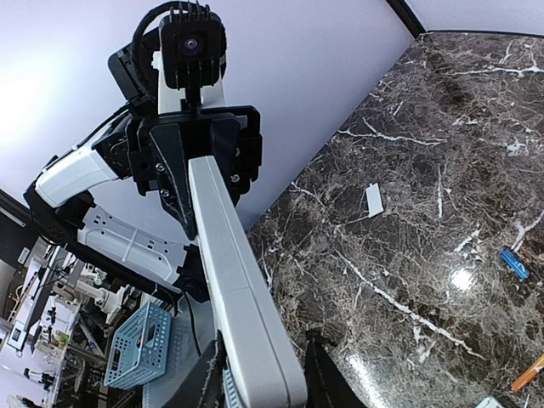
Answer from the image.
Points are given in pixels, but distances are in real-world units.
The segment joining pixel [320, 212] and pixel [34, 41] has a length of 0.73 m.
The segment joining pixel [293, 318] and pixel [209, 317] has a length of 0.26 m.
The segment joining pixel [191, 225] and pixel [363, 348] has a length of 0.28 m.
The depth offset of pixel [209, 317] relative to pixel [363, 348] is 0.30 m.
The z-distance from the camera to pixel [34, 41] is 0.44 m.
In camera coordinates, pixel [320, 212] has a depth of 0.53 m.
